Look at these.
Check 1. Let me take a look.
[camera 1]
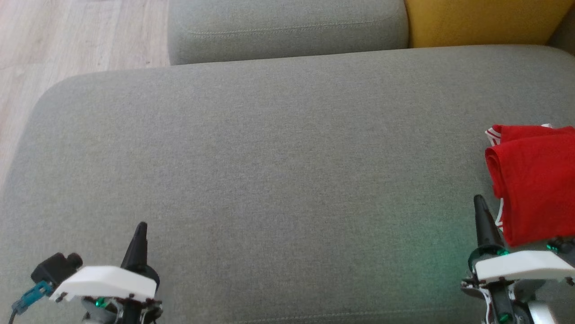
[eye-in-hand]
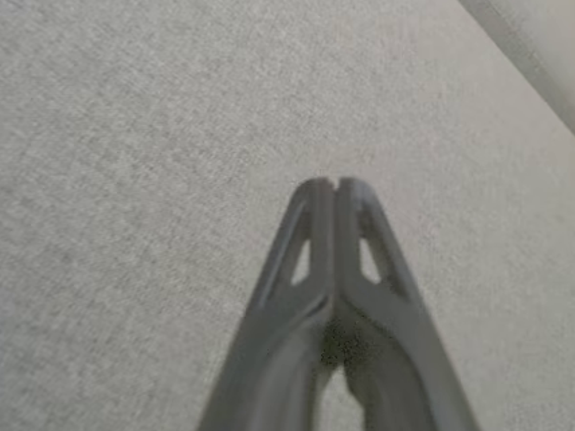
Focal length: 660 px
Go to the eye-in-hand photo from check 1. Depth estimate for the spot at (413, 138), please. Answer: 11.6 inches
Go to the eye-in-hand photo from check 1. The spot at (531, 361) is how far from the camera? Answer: 11.7 inches
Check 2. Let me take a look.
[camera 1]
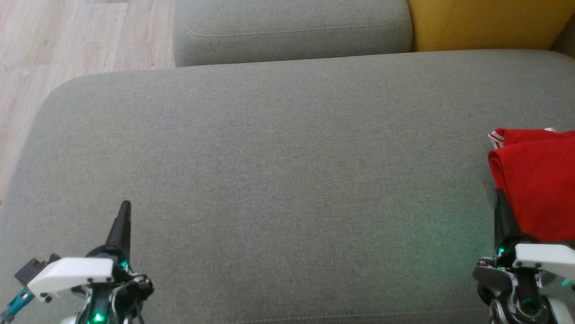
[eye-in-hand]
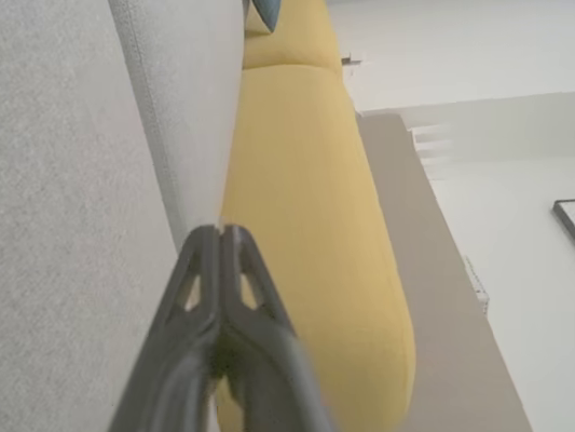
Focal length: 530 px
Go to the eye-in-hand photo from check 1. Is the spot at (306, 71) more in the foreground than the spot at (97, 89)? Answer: no
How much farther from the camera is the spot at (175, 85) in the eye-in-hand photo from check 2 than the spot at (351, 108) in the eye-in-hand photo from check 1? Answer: 15.4 inches
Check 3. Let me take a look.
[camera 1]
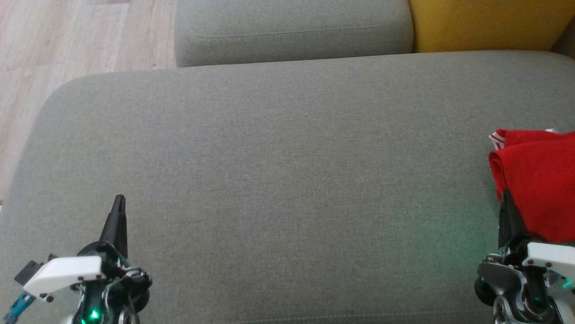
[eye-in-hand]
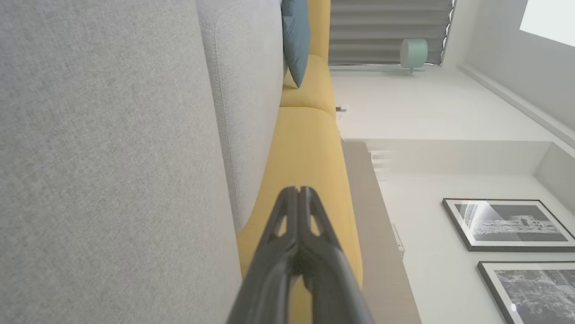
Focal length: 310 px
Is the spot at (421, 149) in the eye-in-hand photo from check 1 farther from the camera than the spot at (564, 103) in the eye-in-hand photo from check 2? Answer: no
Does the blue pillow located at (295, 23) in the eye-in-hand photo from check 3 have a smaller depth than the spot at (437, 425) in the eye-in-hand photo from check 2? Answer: no
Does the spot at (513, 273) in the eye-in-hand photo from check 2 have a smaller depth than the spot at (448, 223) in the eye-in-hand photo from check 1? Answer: no
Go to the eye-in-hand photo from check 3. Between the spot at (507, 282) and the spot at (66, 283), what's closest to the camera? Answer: the spot at (66, 283)
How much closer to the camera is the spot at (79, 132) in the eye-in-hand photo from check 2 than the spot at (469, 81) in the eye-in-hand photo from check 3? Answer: 112.9 inches
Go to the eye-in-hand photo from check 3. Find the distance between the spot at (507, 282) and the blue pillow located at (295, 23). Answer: 63.9 inches
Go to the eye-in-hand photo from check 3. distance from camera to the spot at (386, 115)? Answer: 94.1 inches
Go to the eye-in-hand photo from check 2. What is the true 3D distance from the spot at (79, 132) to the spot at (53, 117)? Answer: 1.1 inches
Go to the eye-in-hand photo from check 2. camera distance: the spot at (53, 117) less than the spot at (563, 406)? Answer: yes
